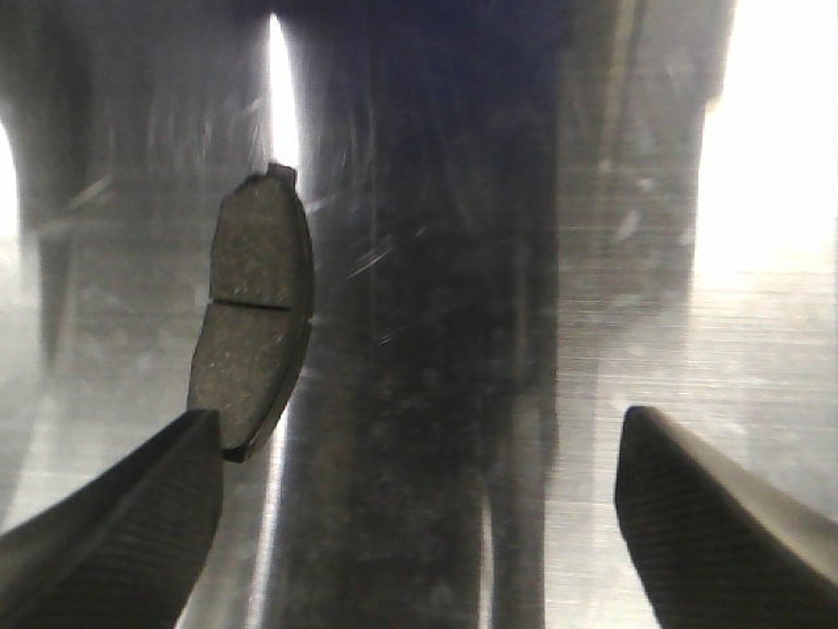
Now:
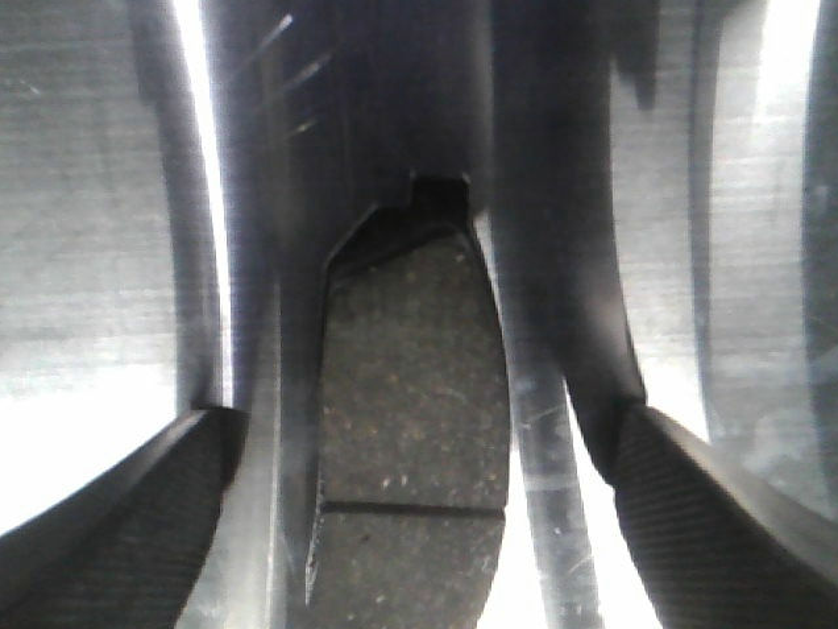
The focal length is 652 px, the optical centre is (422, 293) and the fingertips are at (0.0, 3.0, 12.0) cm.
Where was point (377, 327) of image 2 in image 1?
[240, 215]
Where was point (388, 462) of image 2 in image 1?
[238, 279]
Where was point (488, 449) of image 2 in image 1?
[284, 275]
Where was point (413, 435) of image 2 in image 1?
[251, 266]
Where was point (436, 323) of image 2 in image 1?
[265, 214]
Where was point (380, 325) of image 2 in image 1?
[242, 213]
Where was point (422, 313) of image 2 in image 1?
[259, 209]
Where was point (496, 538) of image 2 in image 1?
[285, 323]
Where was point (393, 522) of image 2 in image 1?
[238, 311]
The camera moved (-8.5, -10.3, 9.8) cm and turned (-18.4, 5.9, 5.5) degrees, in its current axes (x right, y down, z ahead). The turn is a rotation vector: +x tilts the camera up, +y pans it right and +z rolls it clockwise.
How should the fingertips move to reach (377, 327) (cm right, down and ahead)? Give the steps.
Same point in image 1: (240, 215)
Lens distortion: small
Corrected for the turn = (240, 215) rotated by (18.4, -5.9, -5.5) degrees = (125, 3)
Disparity in y = 3 - 327 = -324 px
Pixels from centre = 3 - 293 = -290 px
Depth = (focal length * move down - pixels from centre * move ahead) / disparity = (652 * (-10.3) - (-290) * 9.8) / (-324) = (-6715.6 - (-2842)) / (-324) = -3873.6 / (-324) = 12.0 cm
Right of the camera = (x - centre x) * depth / focal length = (377 - 422) * 12.0 / 652 = -0.8 cm
Down from the camera = (y - centre y) * depth / focal length = (327 - 293) * 12.0 / 652 = 0.6 cm
From the fingertips = (right, down, depth) - fingertips = (-0.8, 0.6, 12.0) - (0.0, 3.0, 12.0) = (-0.8, -2.4, 0.0) cm
If I closed now, would that point be between the fingertips? no
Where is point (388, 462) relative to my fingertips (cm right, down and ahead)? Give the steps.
Same point in image 1: (238, 279)
Lens distortion: small
Corrected for the turn = (238, 279) rotated by (18.4, -5.9, -5.5) degrees = (138, 80)
Disparity in y = 80 - 462 = -382 px
Pixels from centre = 80 - 293 = -213 px
Depth = (focal length * move down - pixels from centre * move ahead) / disparity = (652 * (-10.3) - (-213) * 9.8) / (-382) = (-6715.6 - (-2087.4)) / (-382) = -4628.2 / (-382) = 12.1 cm
Right of the camera = (x - centre x) * depth / focal length = (388 - 422) * 12.1 / 652 = -0.6 cm
Down from the camera = (y - centre y) * depth / focal length = (462 - 293) * 12.1 / 652 = 3.1 cm
From the fingertips = (right, down, depth) - fingertips = (-0.6, 3.1, 12.1) - (0.0, 3.0, 12.0) = (-0.6, 0.1, 0.1) cm
If I closed now, would that point be between the fingertips? yes
